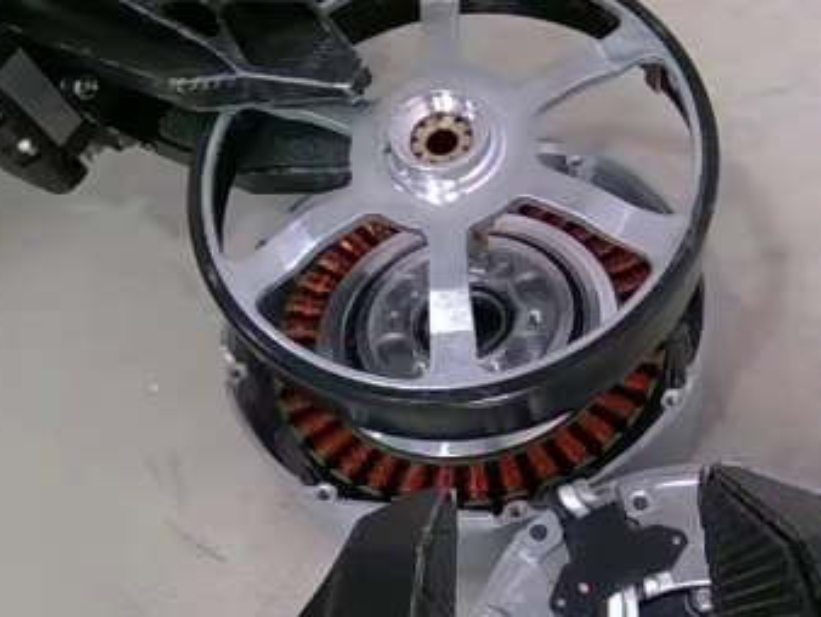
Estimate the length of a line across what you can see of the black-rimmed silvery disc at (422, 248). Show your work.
True span: about 8.2 cm
Endpoints: (299, 388), (638, 3)
Span in pixels = sqrt((638 - 299)^2 + (388 - 3)^2) = 513 px
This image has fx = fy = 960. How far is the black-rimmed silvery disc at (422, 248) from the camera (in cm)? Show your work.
Distance from the camera = focal length * true span / span in pixels = 960 * 8.2 / 513 = 15.3 cm
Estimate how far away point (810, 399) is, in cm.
19.1
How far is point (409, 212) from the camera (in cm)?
15.3
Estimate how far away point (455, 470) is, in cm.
16.8
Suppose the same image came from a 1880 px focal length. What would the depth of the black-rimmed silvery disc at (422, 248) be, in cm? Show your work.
Distance from the camera = focal length * true span / span in pixels = 1880 * 8.2 / 513 = 30.1 cm
